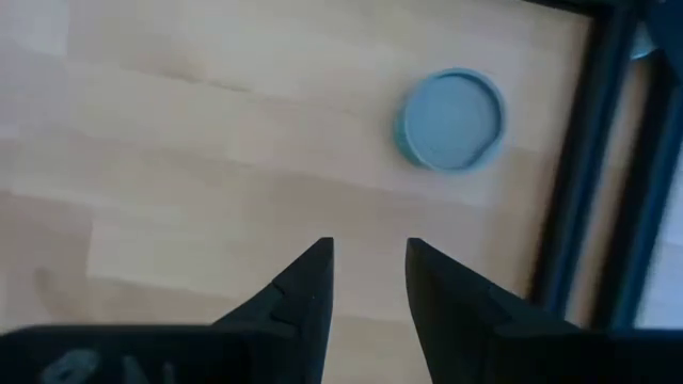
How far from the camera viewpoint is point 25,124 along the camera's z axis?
8.91 inches

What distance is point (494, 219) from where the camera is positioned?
255 mm

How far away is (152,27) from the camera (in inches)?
8.88

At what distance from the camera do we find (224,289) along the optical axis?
24.7 cm

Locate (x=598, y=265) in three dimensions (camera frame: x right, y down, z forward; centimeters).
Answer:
(19.2, 5.6, 25.5)

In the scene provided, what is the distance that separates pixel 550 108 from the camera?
24.9 centimetres

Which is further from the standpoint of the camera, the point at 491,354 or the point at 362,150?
the point at 362,150

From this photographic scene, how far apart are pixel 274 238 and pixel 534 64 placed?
0.730ft

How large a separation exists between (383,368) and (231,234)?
6.01 inches

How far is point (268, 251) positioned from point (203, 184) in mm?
65

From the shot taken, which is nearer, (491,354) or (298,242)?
(491,354)

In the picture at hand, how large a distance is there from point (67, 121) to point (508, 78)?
30.4 centimetres

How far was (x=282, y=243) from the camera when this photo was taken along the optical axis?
246 mm

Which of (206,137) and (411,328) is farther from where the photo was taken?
(411,328)

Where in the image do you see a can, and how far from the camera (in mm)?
[453,118], 218 mm

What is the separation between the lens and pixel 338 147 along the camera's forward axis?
0.794ft

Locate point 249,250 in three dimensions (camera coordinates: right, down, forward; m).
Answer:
(-0.064, 0.042, 0.245)

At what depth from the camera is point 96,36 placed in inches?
8.81
